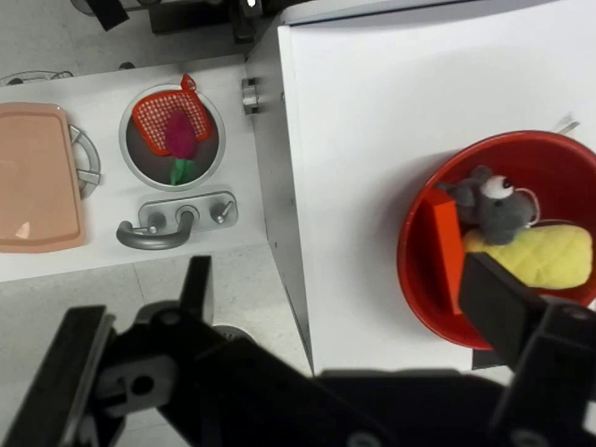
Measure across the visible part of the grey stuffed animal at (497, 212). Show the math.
Real size ~ 5.1 cm
Opposite edges: (461, 180), (518, 231)
Size in the image = sqrt((518 - 461)**2 + (231 - 180)**2) = 76 px
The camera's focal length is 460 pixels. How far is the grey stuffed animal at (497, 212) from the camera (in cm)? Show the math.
Depth = focal length * real size / size in the image = 460 * 5.1 / 76 = 30.9 cm
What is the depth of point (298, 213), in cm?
35.6
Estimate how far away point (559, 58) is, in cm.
33.8
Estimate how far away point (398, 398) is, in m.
0.089
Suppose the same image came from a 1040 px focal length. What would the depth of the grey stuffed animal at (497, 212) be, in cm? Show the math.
Depth = focal length * real size / size in the image = 1040 * 5.1 / 76 = 69.8 cm
